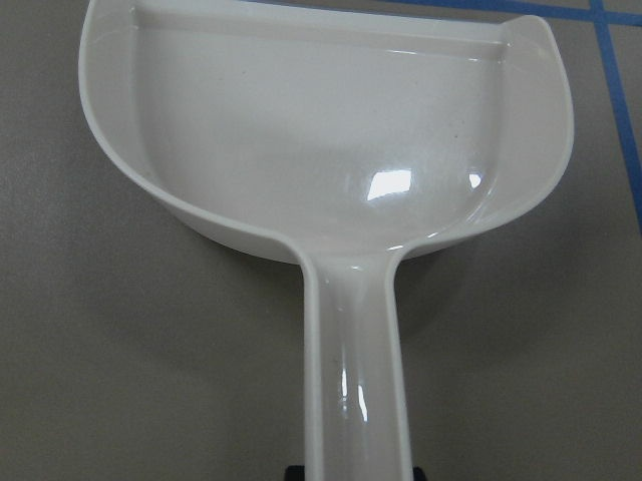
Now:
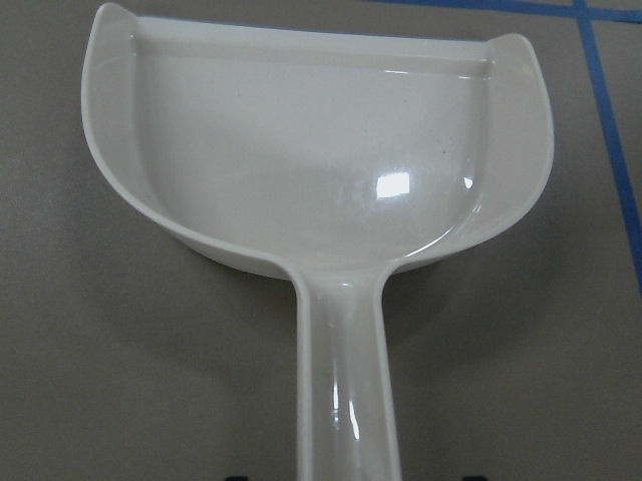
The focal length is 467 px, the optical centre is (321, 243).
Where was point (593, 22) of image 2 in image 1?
[610, 26]
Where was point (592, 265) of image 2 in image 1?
[607, 271]
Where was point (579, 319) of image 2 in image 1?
[594, 326]
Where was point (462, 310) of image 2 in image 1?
[473, 314]
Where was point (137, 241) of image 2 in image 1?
[139, 235]
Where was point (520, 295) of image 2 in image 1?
[533, 300]
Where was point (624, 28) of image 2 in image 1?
[640, 31]
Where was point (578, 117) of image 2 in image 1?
[593, 120]
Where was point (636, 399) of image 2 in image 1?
out of view
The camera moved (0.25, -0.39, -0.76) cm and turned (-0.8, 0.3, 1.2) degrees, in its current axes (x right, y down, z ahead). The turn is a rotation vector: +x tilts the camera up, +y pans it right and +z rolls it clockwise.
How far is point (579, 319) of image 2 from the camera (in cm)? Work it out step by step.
In image 1: (594, 326)
Lens distortion: small
Corrected for the turn = (594, 326) rotated by (0.8, -0.3, -1.2) degrees = (592, 313)
Disparity in x = 592 − 579 = 13 px
Pixels from centre = 592 − 321 = 271 px
Depth = (focal length × move right − pixels from centre × move ahead) ÷ disparity = (467 × 0.25 − 271 × (-0.76)) ÷ 13 = (116.75 − (-205.96)) ÷ 13 = 322.71 ÷ 13 = 24.8 cm
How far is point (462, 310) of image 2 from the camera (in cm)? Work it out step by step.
In image 1: (473, 314)
Lens distortion: small
Corrected for the turn = (473, 314) rotated by (0.8, -0.3, -1.2) degrees = (471, 304)
Disparity in x = 471 − 462 = 9 px, too small to triangulate
Depth ≈ 24.0 cm
